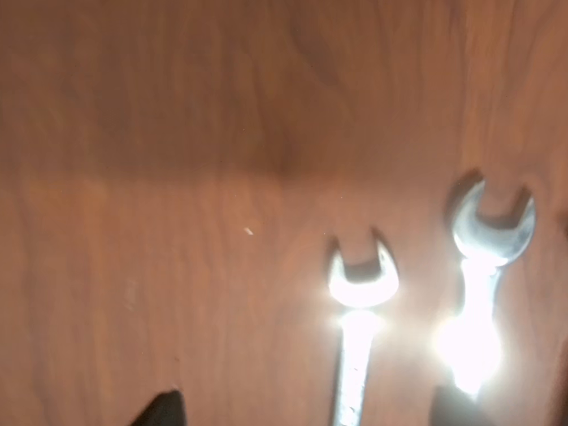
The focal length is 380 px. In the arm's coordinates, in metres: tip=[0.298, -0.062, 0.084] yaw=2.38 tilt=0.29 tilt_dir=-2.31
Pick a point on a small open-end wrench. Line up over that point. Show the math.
Small open-end wrench: pixel (359, 294)
Spot straight below the gripper: (315, 273)
Offset right in the picture: about 0.019 m
Offset up in the picture: about -0.010 m
Picture right, in the arm's axes = (cos(yaw), sin(yaw)) = (cos(2.38), sin(2.38)) = (-0.724, 0.690)
Picture up, in the arm's axes = (-sin(yaw), cos(yaw)) = (-0.690, -0.724)
Move = offset right * picture right + offset up * picture up = 0.019 * (-0.724, 0.690) + (-0.010) * (-0.690, -0.724) = (-0.007, 0.020) m
Target = tip + move = (0.298, -0.062) + (-0.007, 0.020) = (0.291, -0.042) m
Length of the move = sqrt((-0.007)^2 + 0.020^2) = 0.021 m
Lined up before the move (within 0.02 m)? 0.021 >= 0.02, so no
